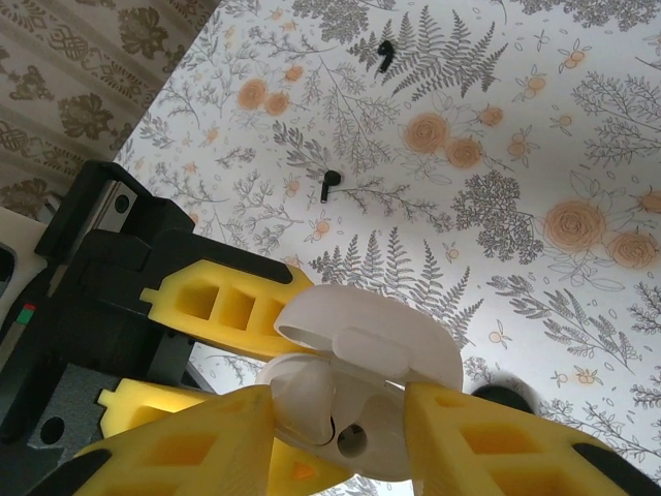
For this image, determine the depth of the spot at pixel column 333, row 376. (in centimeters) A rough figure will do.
9
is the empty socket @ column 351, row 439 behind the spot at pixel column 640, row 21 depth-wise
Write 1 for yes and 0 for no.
0
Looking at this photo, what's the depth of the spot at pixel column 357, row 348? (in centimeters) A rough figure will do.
8
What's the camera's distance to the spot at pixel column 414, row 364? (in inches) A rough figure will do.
3
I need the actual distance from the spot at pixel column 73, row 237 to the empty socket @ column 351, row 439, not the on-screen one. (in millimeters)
97
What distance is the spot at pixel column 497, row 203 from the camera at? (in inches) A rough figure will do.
13
